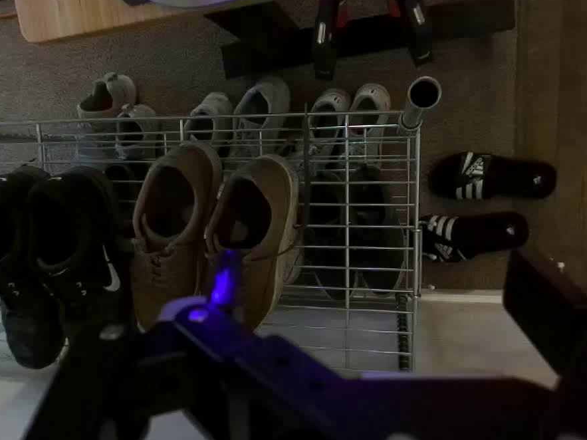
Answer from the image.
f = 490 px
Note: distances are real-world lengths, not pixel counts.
- How far does the spot at pixel (172,56) sit from the spot at pixel (183,28)?
- The distance is about 0.08 metres.
- How far does the spot at pixel (145,215) sit from the spot at pixel (391,319)?
- The distance is about 0.59 metres.
- How far does the spot at pixel (495,203) sit from the spot at pixel (461,90)?
- The distance is about 0.31 metres.
- what is distance of the spot at pixel (391,319) to the camera
- The spot at pixel (391,319) sits about 1.03 metres away.
